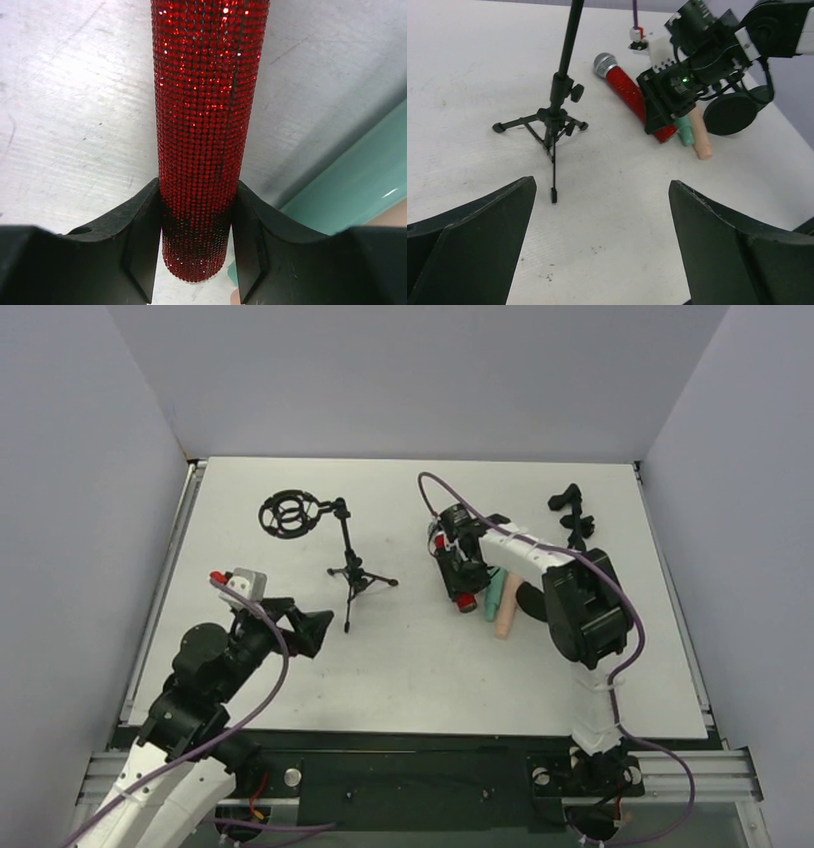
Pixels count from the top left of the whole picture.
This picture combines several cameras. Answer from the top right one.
the tripod at x=552, y=121 camera distance - 33 cm
range delta the black round-base stand at x=732, y=111 minus the surface at x=421, y=249 - 45 cm
distance from camera to the red microphone at x=627, y=90 - 51 cm
depth of the mint-green microphone at x=682, y=132 - 51 cm
the surface at x=523, y=272 camera distance - 32 cm
the surface at x=600, y=111 camera depth - 49 cm
the surface at x=698, y=37 distance to camera - 33 cm
